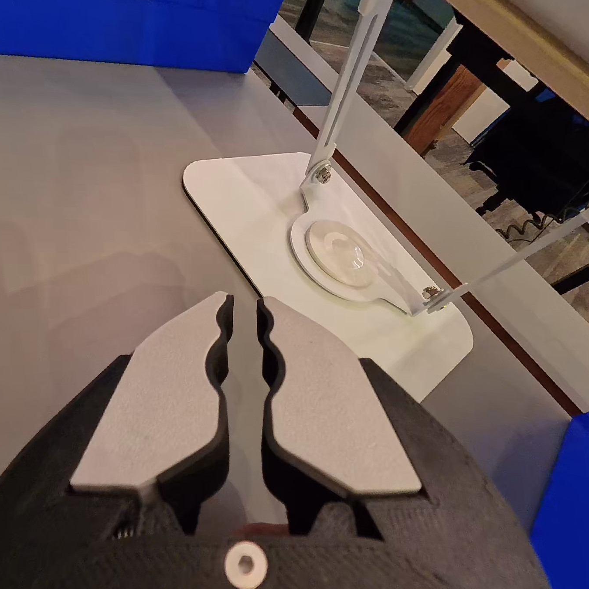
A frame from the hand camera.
distance from camera to the grey table at (31,195) = 7.1 inches
pixel (540,512) vs pixel (51,174) farther = pixel (540,512)
depth reading for pixel (575,458) = 10.1 inches
pixel (374,33) vs pixel (154,79) nearer camera = pixel (374,33)
sensor-to-pixel (565,338) distance = 15.5 inches
camera depth of pixel (422,192) = 17.3 inches
distance pixel (154,79) to the grey table at (31,195) = 7.2 inches
